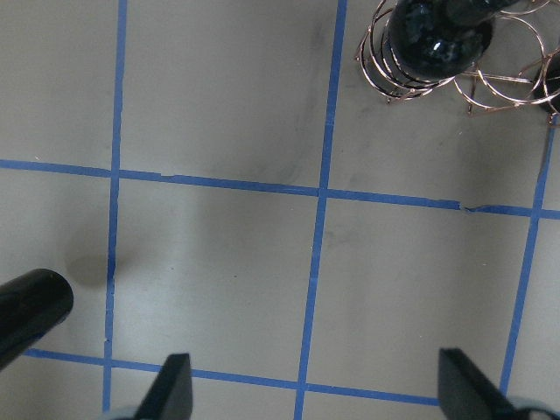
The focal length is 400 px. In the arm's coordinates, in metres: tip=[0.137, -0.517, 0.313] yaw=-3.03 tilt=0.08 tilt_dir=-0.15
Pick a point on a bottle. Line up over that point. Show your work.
Bottle: pixel (436, 37)
Going straight down, the gripper lands at: (313, 240)
Gap right in the picture ≈ 0.084 m
Gap up in the picture ≈ 0.164 m
Picture right, in the arm's axes = (cos(yaw), sin(yaw)) = (cos(-3.03), sin(-3.03)) = (-0.994, -0.111)
Picture up, in the arm's axes = (-sin(yaw), cos(yaw)) = (0.111, -0.994)
Move = gap right · picture right + gap up · picture up = 0.084 · (-0.994, -0.111) + 0.164 · (0.111, -0.994) = (-0.065, -0.172) m
New position = tip + move = (0.137, -0.517) + (-0.065, -0.172) = (0.072, -0.689) m
Distance to move = √((-0.065)² + (-0.172)²) = 0.184 m
Lined up already (within 0.02 m)? 0.184 ≥ 0.02, so no
